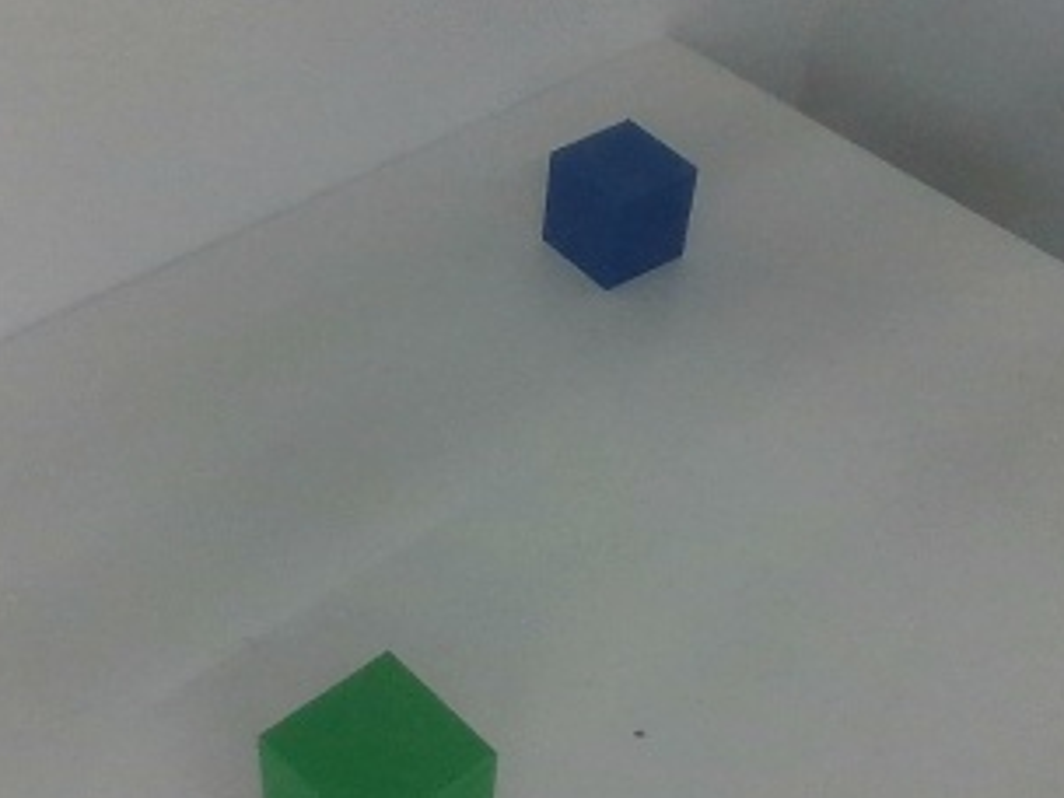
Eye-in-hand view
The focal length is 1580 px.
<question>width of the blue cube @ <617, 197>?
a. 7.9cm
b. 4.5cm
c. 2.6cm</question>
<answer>a. 7.9cm</answer>
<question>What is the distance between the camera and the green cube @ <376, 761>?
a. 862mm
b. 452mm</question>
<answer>b. 452mm</answer>
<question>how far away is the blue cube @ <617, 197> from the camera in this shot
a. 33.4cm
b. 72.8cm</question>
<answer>b. 72.8cm</answer>
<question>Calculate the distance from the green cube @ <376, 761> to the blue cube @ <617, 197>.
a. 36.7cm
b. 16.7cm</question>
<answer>a. 36.7cm</answer>
